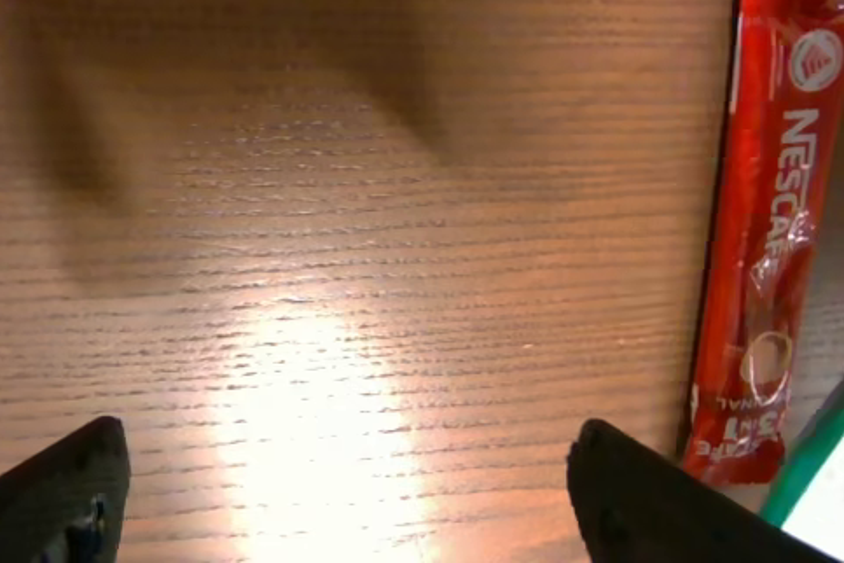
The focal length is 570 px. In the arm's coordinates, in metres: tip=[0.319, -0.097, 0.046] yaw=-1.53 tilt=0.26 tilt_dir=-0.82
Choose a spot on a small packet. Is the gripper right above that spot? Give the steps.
Small packet: at (801, 4)
Where the gripper would land: (297, 316)
Error right in the image ~ 0.130 m
Error up in the image ~ 0.081 m
Image right, in the arm's axes = (cos(yaw), sin(yaw)) = (cos(-1.53), sin(-1.53)) = (0.041, -0.999)
Image up, in the arm's axes = (-sin(yaw), cos(yaw)) = (0.999, 0.041)
Move = error right * image right + error up * image up = 0.130 * (0.041, -0.999) + 0.081 * (0.999, 0.041) = (0.086, -0.127) m
Goal = tip + move = (0.319, -0.097) + (0.086, -0.127) = (0.405, -0.224) m
Length of the move = sqrt(0.086**2 + (-0.127)**2) = 0.153 m
Lined up (within 0.02 m)? 0.153 >= 0.02, so no
